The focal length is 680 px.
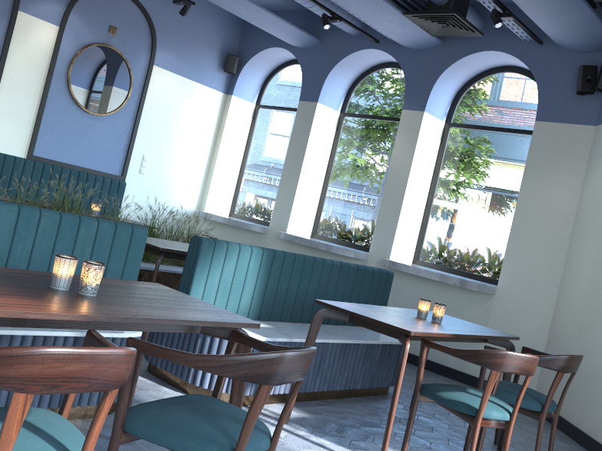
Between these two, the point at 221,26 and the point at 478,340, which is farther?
the point at 221,26

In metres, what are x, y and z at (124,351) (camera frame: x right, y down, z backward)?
(-0.43, 0.31, -1.70)

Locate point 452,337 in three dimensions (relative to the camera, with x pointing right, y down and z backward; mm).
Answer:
(957, 708, -4295)

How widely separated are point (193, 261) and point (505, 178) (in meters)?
4.22

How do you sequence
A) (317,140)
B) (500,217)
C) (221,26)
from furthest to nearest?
1. (221,26)
2. (317,140)
3. (500,217)

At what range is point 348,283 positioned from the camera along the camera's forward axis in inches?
213

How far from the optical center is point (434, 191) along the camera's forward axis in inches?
307

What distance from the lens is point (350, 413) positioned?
463 centimetres

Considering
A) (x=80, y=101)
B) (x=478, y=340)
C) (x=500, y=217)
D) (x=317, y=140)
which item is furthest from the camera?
(x=317, y=140)

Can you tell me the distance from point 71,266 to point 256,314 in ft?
7.68

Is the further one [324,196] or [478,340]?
[324,196]

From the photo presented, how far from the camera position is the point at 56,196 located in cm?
587

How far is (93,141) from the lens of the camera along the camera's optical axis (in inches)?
326

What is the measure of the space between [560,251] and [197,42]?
546 cm

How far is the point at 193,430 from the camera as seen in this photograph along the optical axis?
2184 mm

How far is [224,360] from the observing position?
2087mm

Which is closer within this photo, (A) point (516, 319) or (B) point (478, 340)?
(B) point (478, 340)

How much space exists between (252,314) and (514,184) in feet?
12.4

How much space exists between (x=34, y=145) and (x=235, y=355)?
21.1 feet

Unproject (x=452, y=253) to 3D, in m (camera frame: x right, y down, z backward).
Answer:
(1.69, 0.31, -7.55)

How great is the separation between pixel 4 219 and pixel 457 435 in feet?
10.6

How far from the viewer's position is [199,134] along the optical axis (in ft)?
31.0

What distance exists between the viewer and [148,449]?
3.21m
